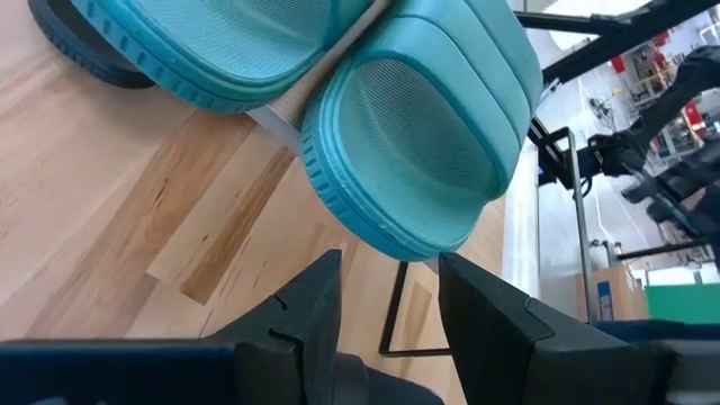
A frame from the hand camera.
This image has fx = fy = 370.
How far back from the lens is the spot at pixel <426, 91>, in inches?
5.9 in.

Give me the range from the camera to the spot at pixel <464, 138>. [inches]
6.3 in.

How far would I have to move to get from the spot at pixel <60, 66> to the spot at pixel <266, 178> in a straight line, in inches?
6.2 in.

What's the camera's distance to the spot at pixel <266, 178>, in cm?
32.0 cm.

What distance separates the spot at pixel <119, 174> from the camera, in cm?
24.3 cm.

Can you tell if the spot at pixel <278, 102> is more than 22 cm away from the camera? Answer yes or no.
No.

